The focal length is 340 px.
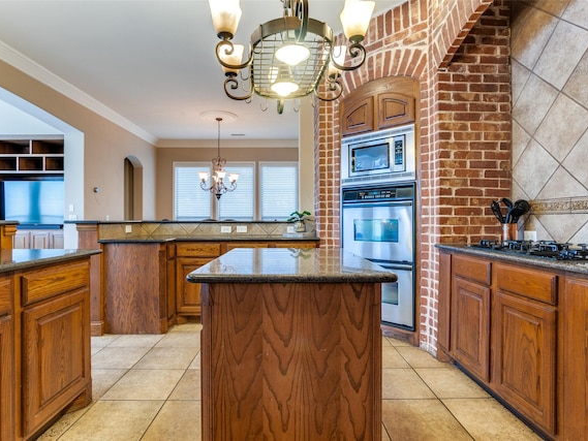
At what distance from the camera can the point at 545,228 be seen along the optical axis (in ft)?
7.39

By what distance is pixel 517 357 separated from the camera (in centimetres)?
172

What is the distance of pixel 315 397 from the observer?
1237mm

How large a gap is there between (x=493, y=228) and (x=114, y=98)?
503 centimetres

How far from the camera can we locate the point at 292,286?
4.09 feet

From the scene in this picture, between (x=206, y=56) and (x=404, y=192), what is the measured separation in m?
2.51

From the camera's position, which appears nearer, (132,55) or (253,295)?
(253,295)

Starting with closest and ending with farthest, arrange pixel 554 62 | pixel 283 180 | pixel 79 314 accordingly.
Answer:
pixel 79 314, pixel 554 62, pixel 283 180

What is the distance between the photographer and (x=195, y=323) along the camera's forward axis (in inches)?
136

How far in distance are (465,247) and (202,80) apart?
3.59 m

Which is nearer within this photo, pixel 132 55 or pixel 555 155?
pixel 555 155

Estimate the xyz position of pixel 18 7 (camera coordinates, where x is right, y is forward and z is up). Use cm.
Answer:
(-226, 279, 175)

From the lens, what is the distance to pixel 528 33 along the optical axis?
7.75 ft

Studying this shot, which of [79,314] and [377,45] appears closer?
[79,314]

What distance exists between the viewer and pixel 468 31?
2215 mm

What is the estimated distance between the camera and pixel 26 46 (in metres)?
3.39

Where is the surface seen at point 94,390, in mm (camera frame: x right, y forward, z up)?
(-1225, 2088, -1048)

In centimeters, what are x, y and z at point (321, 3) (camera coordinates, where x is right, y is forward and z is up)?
(23, 280, 179)

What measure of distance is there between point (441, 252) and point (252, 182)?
18.9 ft

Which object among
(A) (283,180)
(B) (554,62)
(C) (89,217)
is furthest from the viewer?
(A) (283,180)

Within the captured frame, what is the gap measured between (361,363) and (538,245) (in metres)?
1.35

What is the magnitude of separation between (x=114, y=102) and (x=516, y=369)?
18.5 feet

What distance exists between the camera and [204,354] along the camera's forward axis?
1253 millimetres
